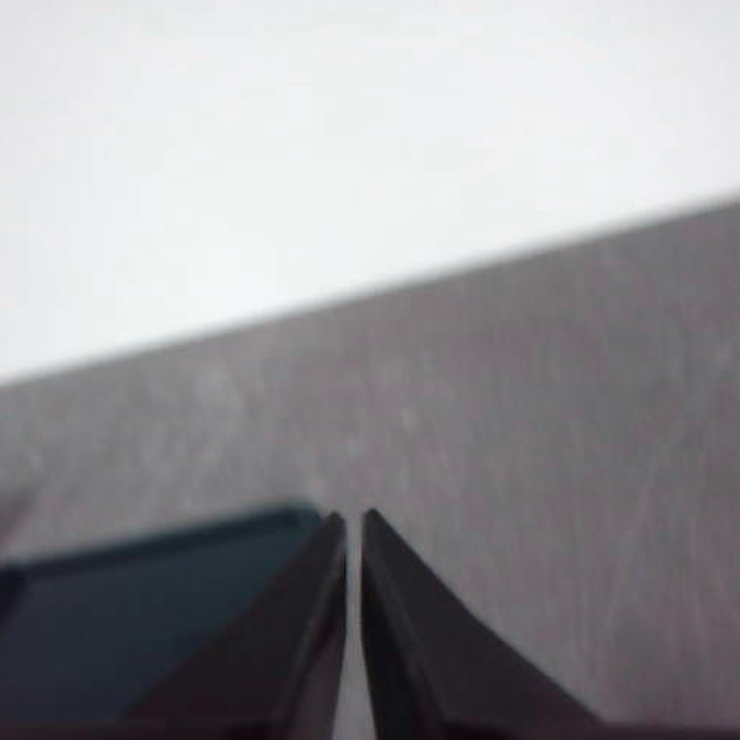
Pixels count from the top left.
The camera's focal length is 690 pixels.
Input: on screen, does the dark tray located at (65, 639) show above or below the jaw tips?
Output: below
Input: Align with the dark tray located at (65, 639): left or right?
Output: left
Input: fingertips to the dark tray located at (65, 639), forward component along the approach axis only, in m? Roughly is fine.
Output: 0.20 m
